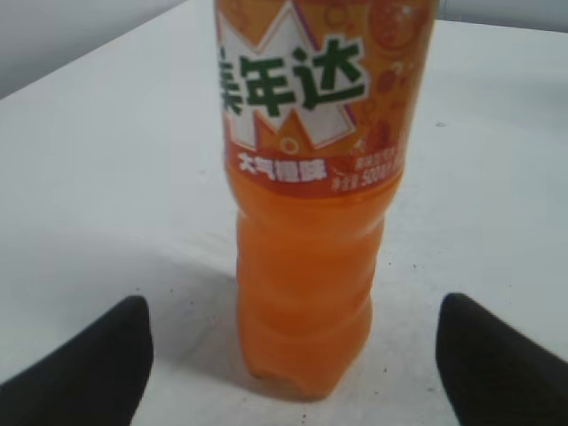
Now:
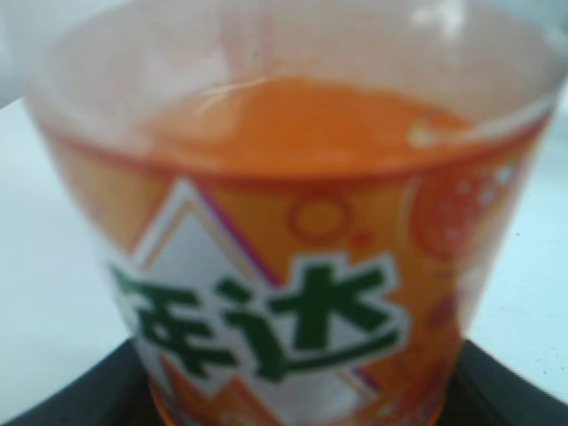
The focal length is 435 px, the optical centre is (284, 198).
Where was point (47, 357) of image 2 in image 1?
[110, 248]
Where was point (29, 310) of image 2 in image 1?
[92, 218]
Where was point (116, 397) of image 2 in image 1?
on the gripper
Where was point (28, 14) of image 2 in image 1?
out of view
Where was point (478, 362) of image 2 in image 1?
on the gripper
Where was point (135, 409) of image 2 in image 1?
on the gripper
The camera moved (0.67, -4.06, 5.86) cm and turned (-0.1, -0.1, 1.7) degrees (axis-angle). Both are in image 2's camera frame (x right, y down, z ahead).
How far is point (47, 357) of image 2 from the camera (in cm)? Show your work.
Match in image 1: (110, 248)
Lens distortion: small
Without the rotation = (110, 248) rotated by (0.1, 0.1, -1.7) degrees = (112, 252)
Disparity in y = 252 - 357 = -105 px
Pixels from centre = 252 - 198 = 54 px
Depth = (focal length * move down - pixels from centre * move ahead) / disparity = (435 * (-4.06) - 54 * 5.86) / (-105) = (-1766.1 - 316.44) / (-105) = -2082.54 / (-105) = 19.8 cm
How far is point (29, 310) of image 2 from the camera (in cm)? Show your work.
Match in image 1: (92, 218)
Lens distortion: small
Without the rotation = (92, 218) rotated by (0.1, 0.1, -1.7) degrees = (94, 223)
Disparity in y = 223 - 310 = -87 px
Pixels from centre = 223 - 198 = 25 px
Depth = (focal length * move down - pixels from centre * move ahead) / disparity = (435 * (-4.06) - 25 * 5.86) / (-87) = (-1766.1 - 146.5) / (-87) = -1912.6 / (-87) = 22.0 cm
